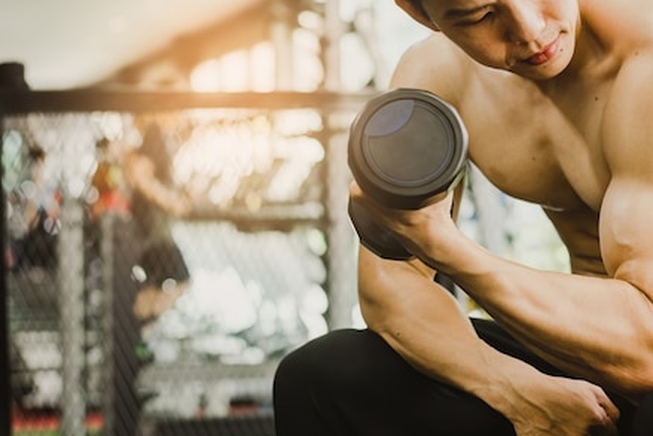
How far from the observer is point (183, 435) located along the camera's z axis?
3.11 meters

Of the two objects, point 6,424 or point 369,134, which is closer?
point 369,134

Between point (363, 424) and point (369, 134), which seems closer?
point (369, 134)

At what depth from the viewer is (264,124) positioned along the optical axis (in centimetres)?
278

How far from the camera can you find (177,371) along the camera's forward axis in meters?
3.10

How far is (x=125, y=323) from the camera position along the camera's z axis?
3.18 metres

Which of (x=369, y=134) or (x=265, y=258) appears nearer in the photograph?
(x=369, y=134)

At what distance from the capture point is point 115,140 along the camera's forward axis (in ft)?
9.52

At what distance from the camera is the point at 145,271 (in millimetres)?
3179

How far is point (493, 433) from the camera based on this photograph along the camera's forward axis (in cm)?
147

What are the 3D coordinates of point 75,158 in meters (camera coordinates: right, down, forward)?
(-0.64, -0.15, 2.84)

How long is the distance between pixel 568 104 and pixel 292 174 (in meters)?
1.61

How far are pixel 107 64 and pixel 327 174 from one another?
29.0ft

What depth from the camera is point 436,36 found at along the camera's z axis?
168 centimetres

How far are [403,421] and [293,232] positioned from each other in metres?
1.59

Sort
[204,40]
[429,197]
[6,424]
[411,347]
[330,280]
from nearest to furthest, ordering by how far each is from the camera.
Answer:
[429,197]
[411,347]
[6,424]
[330,280]
[204,40]

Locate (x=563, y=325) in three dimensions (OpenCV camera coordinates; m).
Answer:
(0.26, 0.12, 1.24)

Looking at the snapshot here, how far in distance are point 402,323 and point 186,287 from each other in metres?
1.65

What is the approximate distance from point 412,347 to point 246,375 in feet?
5.68

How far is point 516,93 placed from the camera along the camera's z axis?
1.56 m

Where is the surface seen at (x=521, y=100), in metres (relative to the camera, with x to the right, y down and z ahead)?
(0.27, -0.16, 1.56)

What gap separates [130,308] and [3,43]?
27.5 ft

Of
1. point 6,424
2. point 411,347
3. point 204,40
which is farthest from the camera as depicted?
point 204,40
